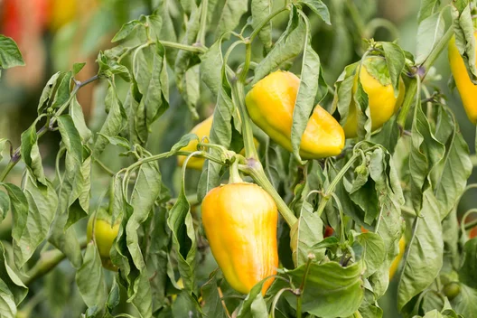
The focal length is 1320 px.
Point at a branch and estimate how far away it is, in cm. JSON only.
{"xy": [49, 262], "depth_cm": 148.1}
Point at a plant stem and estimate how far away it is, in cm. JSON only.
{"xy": [425, 71], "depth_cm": 117.4}
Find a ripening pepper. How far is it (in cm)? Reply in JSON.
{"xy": [242, 233], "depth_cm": 108.4}
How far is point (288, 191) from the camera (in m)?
1.34
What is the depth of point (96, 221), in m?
1.29
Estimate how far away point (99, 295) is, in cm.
125.6
